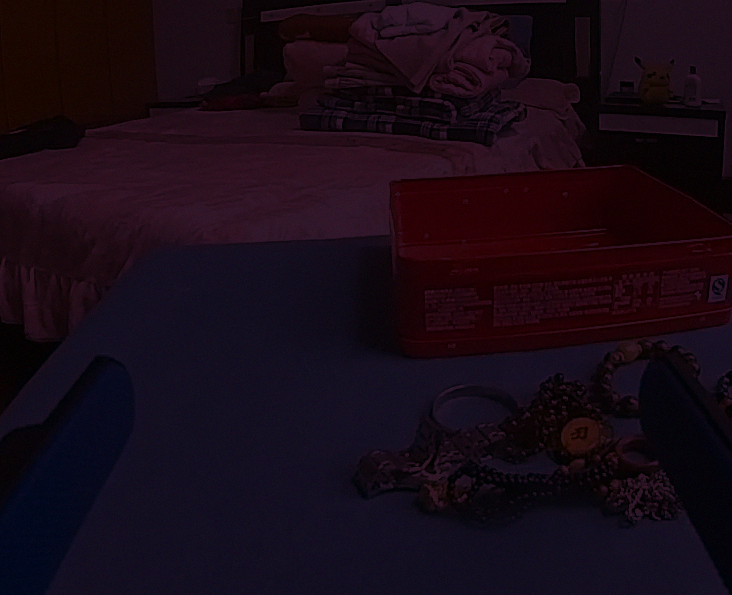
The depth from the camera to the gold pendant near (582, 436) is 11.7 inches.
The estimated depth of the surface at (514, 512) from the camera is 10.3 inches.
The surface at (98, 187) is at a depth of 45.2 inches.
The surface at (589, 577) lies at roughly 8.6 inches from the camera.
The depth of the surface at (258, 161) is 52.8 inches.
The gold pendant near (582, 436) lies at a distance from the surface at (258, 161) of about 45.8 inches.
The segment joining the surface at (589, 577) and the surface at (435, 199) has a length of 16.7 inches.
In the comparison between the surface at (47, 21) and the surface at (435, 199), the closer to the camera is the surface at (435, 199).
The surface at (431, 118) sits 61.8 inches from the camera.
